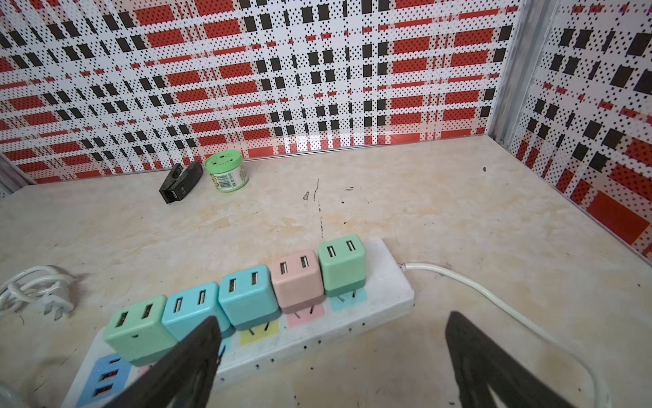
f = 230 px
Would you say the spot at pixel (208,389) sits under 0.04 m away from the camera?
No.
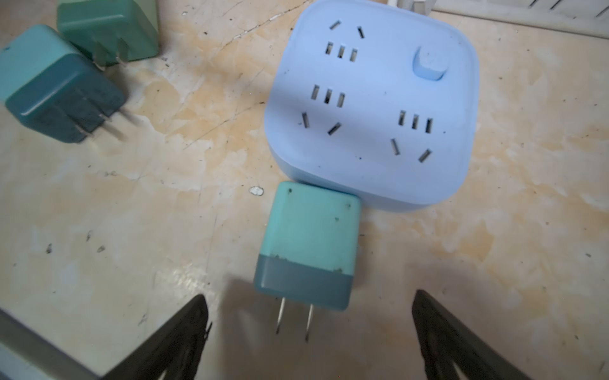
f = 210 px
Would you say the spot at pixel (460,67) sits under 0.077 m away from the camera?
No.
